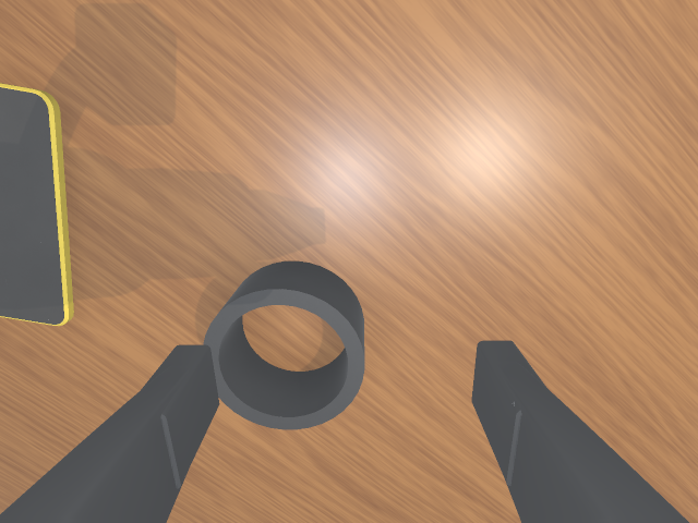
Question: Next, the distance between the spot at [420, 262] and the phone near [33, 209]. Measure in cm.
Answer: 24.7 cm

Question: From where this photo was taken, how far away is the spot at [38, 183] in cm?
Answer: 23.9 cm

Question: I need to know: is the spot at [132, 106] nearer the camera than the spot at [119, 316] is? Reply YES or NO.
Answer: YES

